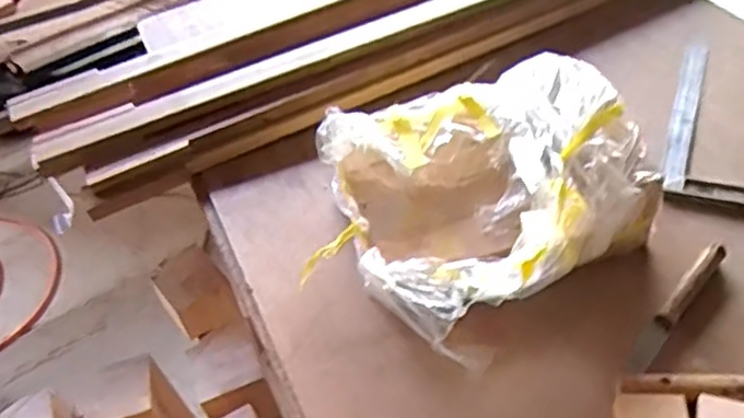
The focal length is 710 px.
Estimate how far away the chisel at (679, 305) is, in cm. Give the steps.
Endpoints: (720, 242), (628, 373)
Physical size ≈ 16.6 cm
Apparent size = √((720 − 628)² + (373 − 242)²) = 160 px
Depth = focal length × physical size ÷ apparent size = 710 × 16.6 ÷ 160 = 73.7 cm
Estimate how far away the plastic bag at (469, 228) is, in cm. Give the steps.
Endpoints: (361, 276), (658, 173)
Physical size ≈ 35.4 cm
Apparent size = √((658 − 361)² + (276 − 173)²) = 314 px
Depth = focal length × physical size ÷ apparent size = 710 × 35.4 ÷ 314 = 80.0 cm
